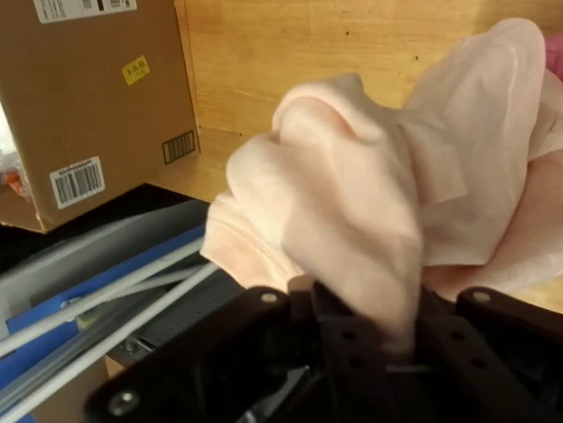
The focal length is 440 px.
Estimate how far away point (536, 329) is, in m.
0.107
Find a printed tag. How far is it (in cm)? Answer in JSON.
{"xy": [76, 180], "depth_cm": 60.8}
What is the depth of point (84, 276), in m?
1.503
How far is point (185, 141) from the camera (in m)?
0.775
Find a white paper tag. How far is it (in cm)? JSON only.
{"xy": [65, 2], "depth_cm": 54.2}
